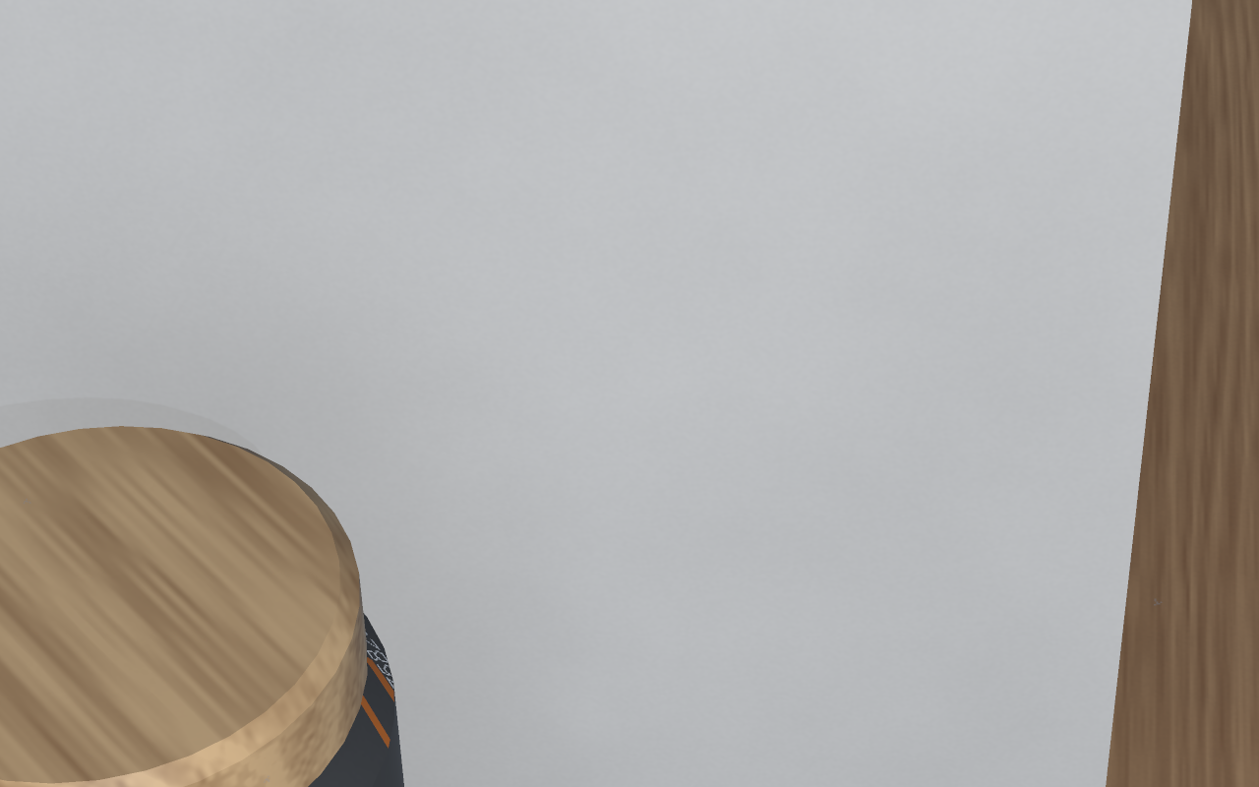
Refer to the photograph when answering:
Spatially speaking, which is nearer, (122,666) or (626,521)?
(122,666)

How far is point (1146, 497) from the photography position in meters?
0.546

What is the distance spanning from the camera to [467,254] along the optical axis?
38.7 centimetres

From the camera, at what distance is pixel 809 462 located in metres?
0.404

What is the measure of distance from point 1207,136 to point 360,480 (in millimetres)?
261

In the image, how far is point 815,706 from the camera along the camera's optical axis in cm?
43.3

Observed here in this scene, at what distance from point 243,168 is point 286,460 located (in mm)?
47

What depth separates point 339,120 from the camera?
0.375 m

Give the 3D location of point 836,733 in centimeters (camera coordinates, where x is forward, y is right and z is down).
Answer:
(43.6, 2.8, 4.6)

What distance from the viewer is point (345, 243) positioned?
38.7 centimetres

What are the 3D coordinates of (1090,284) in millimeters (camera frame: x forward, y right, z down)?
(381, 54, -13)

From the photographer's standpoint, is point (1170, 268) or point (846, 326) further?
point (1170, 268)

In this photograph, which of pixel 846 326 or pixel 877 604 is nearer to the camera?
pixel 846 326

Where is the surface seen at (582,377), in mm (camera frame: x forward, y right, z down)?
(398, -6, -2)

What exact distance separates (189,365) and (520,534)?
0.048m

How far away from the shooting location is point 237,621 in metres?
0.351

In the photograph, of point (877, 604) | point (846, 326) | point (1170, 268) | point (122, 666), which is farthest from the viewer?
point (1170, 268)

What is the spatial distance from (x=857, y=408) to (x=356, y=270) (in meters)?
0.063

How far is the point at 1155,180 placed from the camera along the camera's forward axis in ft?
1.215

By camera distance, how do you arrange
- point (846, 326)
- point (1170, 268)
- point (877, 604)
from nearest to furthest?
point (846, 326)
point (877, 604)
point (1170, 268)

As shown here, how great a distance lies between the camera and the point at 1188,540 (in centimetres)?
53.8

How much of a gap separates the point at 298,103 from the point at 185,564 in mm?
56
